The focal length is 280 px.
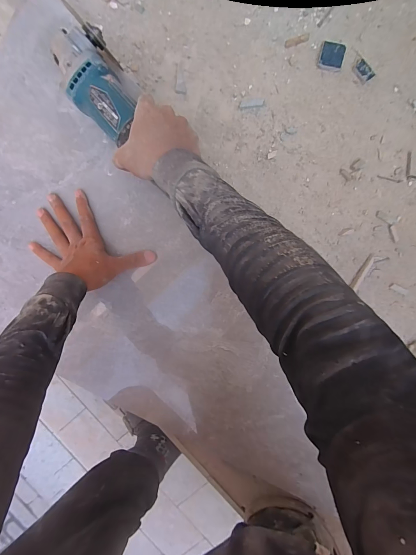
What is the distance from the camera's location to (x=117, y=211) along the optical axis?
42.1cm

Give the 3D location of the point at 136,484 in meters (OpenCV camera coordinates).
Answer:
(-0.107, 0.307, 0.415)

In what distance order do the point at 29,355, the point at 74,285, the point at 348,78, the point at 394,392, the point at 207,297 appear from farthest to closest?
the point at 348,78, the point at 207,297, the point at 74,285, the point at 29,355, the point at 394,392

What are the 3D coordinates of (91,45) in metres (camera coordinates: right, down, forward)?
(-0.146, -0.292, 0.352)

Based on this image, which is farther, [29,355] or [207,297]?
[207,297]

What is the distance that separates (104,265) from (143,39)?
0.408 metres

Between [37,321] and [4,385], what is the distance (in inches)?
2.56

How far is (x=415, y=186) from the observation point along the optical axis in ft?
1.543

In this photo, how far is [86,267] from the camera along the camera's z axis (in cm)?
35.8

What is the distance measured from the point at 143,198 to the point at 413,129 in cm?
45.6

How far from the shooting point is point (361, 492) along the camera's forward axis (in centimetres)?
12.9

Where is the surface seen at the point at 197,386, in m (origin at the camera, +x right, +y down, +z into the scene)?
(-0.016, 0.167, 0.430)

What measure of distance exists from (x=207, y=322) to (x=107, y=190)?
248 millimetres

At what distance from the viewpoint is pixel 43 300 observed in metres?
0.295

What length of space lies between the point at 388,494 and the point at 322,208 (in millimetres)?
439

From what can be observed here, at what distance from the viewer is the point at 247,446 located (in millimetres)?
429

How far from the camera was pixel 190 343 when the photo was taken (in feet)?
1.392

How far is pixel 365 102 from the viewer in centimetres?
46.5

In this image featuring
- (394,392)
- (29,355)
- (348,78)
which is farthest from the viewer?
(348,78)

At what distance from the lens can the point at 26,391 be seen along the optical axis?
247 millimetres

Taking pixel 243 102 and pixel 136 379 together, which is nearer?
pixel 136 379

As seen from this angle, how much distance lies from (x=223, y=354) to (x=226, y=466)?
0.186 meters

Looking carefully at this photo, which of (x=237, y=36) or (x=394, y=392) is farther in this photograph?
(x=237, y=36)
